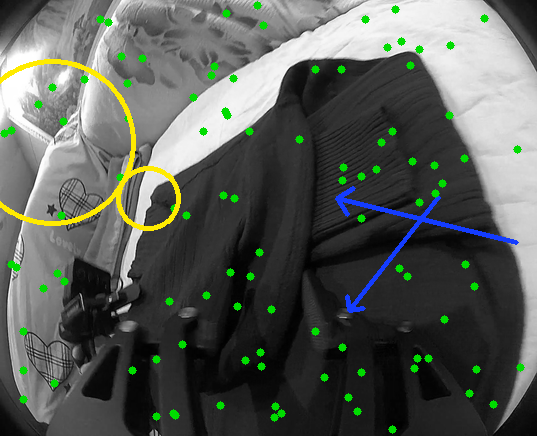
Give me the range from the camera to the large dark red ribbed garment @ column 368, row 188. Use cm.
The camera is 10.1 cm from the large dark red ribbed garment @ column 368, row 188.
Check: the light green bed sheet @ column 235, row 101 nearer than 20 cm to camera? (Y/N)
N
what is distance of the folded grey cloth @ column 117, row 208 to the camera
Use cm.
51.7 cm or so.
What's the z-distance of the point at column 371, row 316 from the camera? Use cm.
8.6 cm or so.
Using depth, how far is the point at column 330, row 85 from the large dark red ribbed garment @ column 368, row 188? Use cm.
They're about 13.1 cm apart.
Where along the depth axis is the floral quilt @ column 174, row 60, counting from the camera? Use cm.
Around 31.7 cm.
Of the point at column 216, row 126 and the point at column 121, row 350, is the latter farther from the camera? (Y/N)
N
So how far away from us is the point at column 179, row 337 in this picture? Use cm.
Depth: 6.1 cm.
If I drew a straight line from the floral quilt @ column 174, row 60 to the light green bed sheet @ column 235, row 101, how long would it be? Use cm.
Best guess: 20.7 cm.
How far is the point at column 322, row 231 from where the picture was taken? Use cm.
Around 11.5 cm.
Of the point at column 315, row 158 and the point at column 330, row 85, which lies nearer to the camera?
The point at column 315, row 158 is nearer.
